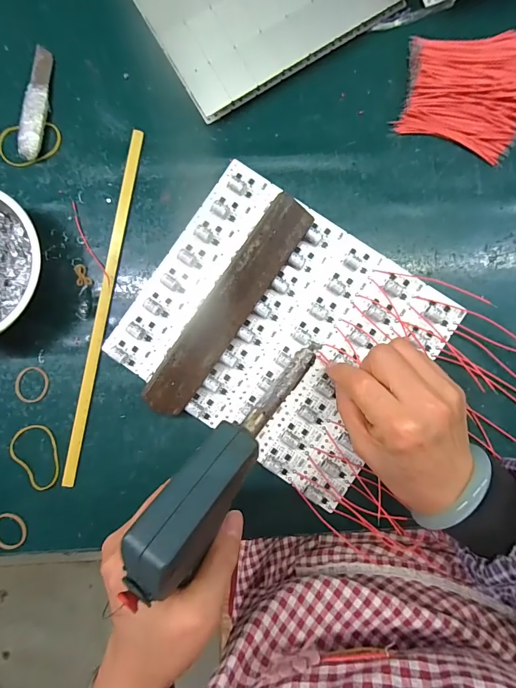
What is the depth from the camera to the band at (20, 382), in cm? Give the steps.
Opposite edges: (32, 366), (32, 404)
Actual size across the line of sight ≈ 3.3 cm
Size in the image = 404 - 366 = 38 px
Focal length ≈ 350 px
Distance from the camera = focal length * actual size / size in the image = 350 * 3.3 / 38 = 30.4 cm
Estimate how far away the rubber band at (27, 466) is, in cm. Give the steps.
Opposite edges: (37, 424), (37, 491)
Actual size across the line of sight ≈ 5.7 cm
Size in the image = 491 - 424 = 67 px
Distance from the camera = focal length * actual size / size in the image = 350 * 5.7 / 67 = 29.8 cm
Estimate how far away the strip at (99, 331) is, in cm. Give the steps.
Opposite edges: (137, 130), (67, 487)
Actual size across the line of sight ≈ 31.7 cm
Size in the image = sqrt((137 - 67)^2 + (487 - 130)^2) = 364 px
Distance from the camera = focal length * actual size / size in the image = 350 * 31.7 / 364 = 30.5 cm
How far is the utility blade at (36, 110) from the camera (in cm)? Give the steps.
Opposite edges: (45, 48), (25, 161)
Actual size across the line of sight ≈ 10.2 cm
Size in the image = sqrt((45 - 25)^2 + (161 - 48)^2) = 115 px
Distance from the camera = focal length * actual size / size in the image = 350 * 10.2 / 115 = 31.0 cm
